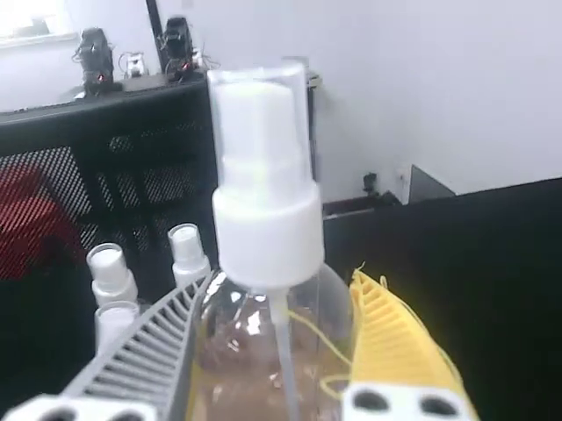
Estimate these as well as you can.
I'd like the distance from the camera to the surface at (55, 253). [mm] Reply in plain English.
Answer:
427 mm from the camera.
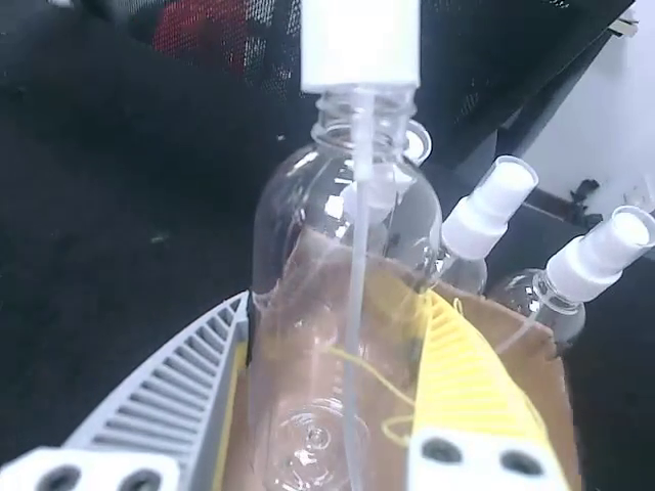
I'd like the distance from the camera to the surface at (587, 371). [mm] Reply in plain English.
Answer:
313 mm from the camera.
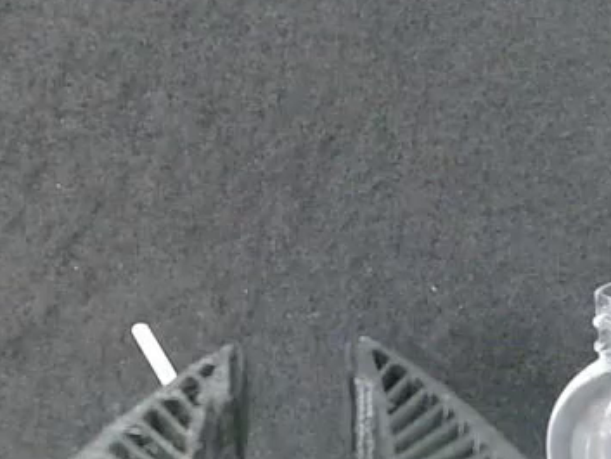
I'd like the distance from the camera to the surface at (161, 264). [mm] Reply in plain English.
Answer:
182 mm from the camera.
